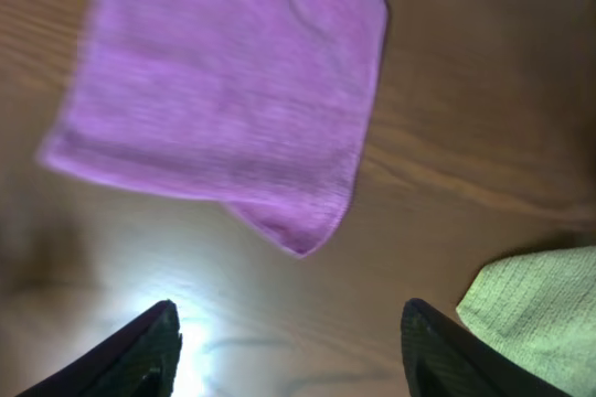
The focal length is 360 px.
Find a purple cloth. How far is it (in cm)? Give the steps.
Position in the image: (216, 110)
Edges: (86, 38), (363, 136)
Size in the image = √((363 - 86)² + (136 - 38)²) = 294 px
True size ≈ 30.1 cm
Depth = focal length × true size / size in the image = 360 × 30.1 / 294 = 36.9 cm
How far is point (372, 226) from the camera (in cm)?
35.1
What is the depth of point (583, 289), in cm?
28.7
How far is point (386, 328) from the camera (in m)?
0.35
